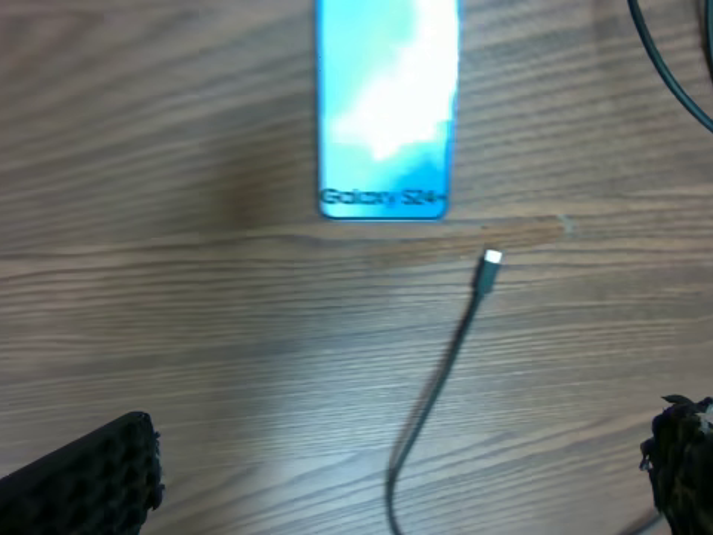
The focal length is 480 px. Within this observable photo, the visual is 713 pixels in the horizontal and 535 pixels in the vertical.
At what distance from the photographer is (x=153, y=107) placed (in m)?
0.271

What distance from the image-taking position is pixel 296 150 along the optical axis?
0.279 meters

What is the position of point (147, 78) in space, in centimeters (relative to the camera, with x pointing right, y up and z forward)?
(-11.2, 10.2, 26.6)

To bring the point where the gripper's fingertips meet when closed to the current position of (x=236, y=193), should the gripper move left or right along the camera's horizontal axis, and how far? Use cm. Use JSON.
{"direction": "left", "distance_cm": 7.4}

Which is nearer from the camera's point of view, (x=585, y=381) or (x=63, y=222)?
(x=63, y=222)

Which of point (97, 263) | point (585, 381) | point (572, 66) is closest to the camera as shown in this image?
point (572, 66)

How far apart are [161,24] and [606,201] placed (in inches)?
10.83

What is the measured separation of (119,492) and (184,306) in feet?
0.760

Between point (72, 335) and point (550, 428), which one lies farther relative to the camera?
point (550, 428)

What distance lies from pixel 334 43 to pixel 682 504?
24.9 centimetres

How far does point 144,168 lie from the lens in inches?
11.00

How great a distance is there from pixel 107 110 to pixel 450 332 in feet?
0.781

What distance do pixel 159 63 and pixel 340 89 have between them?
9.7cm

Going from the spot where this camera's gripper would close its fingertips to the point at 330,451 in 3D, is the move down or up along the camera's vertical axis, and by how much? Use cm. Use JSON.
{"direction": "down", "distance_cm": 9.3}

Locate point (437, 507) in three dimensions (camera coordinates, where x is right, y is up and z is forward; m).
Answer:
(0.060, -0.178, 0.352)

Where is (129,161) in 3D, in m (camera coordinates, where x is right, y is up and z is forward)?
(-0.126, 0.059, 0.278)

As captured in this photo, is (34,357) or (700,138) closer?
(700,138)

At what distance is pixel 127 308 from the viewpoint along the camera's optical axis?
0.302 meters

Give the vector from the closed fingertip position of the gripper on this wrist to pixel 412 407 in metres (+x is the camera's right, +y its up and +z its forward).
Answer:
(0.033, -0.062, 0.233)

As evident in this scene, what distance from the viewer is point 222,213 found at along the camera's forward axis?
288mm

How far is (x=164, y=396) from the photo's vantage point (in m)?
0.319

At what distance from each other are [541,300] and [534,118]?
116mm

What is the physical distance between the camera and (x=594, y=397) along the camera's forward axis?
13.04 inches

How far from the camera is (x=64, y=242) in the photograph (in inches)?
11.40

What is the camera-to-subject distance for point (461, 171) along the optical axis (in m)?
0.284

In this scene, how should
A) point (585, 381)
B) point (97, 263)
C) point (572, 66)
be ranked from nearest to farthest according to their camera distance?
point (572, 66) → point (97, 263) → point (585, 381)

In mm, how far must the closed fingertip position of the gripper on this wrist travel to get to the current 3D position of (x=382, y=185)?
202
